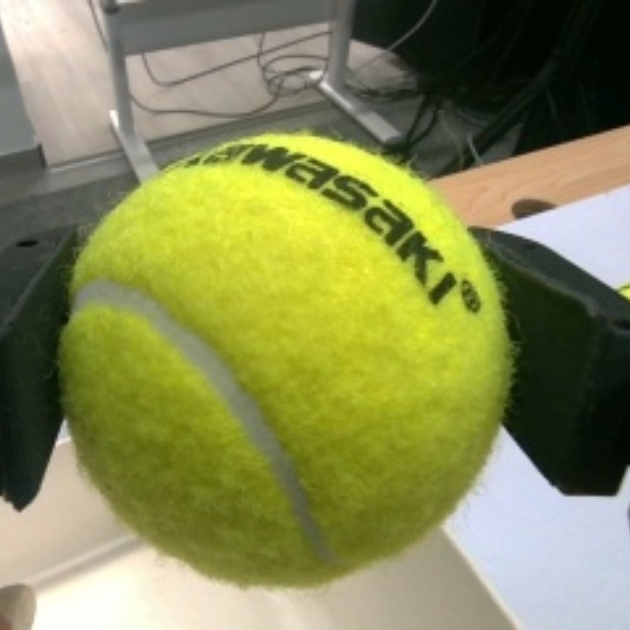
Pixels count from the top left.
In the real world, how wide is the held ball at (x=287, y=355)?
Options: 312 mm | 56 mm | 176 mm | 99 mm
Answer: 56 mm
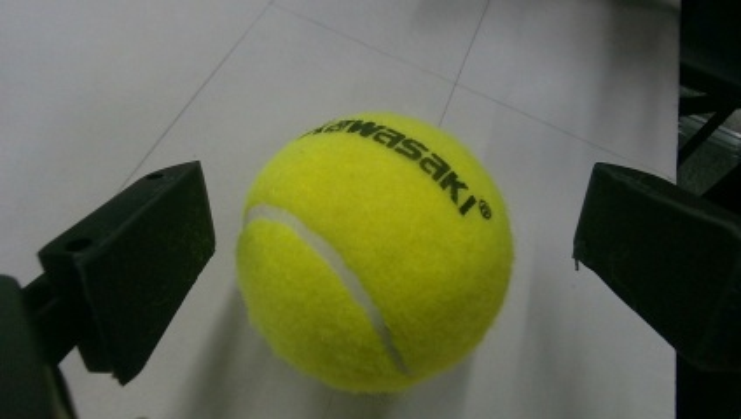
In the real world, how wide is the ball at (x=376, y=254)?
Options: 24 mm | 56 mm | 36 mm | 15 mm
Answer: 56 mm
